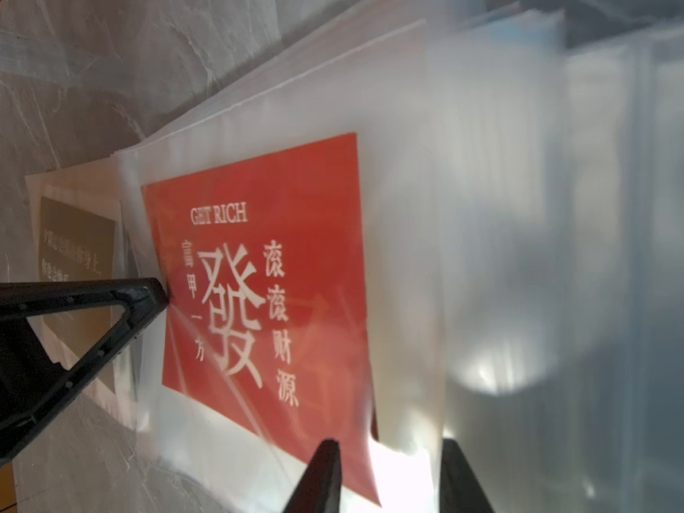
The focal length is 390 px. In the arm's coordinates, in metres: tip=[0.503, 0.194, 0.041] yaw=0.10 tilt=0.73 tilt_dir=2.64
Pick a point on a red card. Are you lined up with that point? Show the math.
Red card: pixel (258, 235)
Spot straight below the gripper: (418, 435)
Error right in the picture ≈ -0.059 m
Error up in the picture ≈ 0.049 m
Picture right, in the arm's axes = (cos(yaw), sin(yaw)) = (cos(0.10), sin(0.10)) = (0.995, 0.100)
Picture up, in the arm's axes = (-sin(yaw), cos(yaw)) = (-0.100, 0.995)
Move = error right × picture right + error up × picture up = -0.059 × (0.995, 0.100) + 0.049 × (-0.100, 0.995) = (-0.064, 0.043) m
Target = tip + move = (0.503, 0.194) + (-0.064, 0.043) = (0.439, 0.237) m
Length of the move = √((-0.064)² + 0.043²) = 0.077 m
Lined up (within 0.02 m)? 0.077 ≥ 0.02, so no
